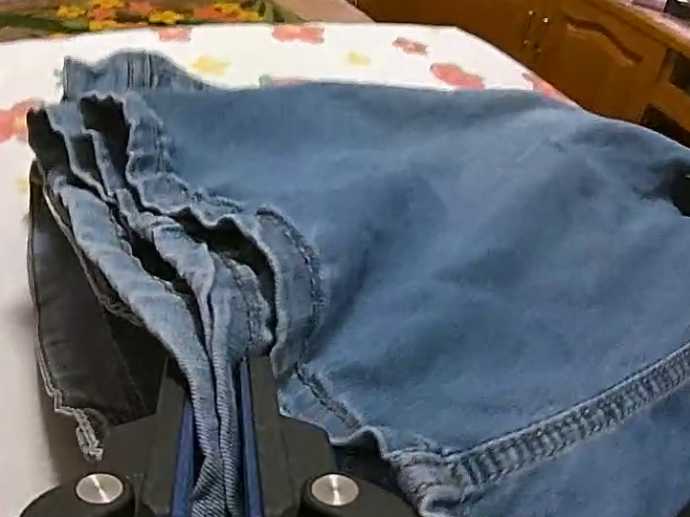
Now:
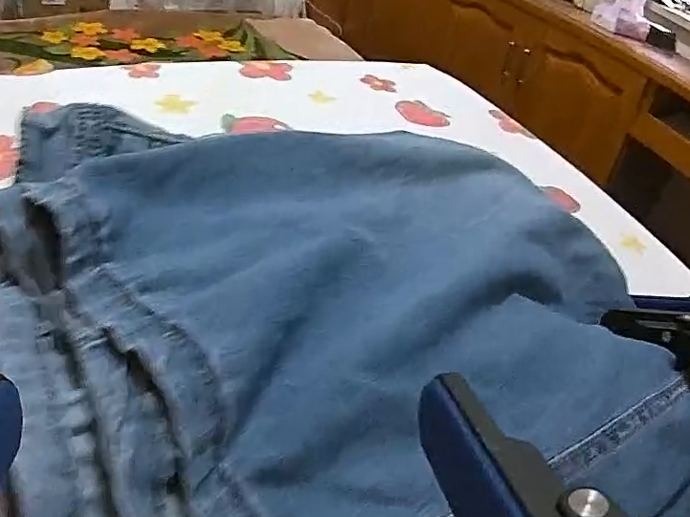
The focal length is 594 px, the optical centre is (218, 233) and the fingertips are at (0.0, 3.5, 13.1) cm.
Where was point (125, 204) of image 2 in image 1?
[182, 134]
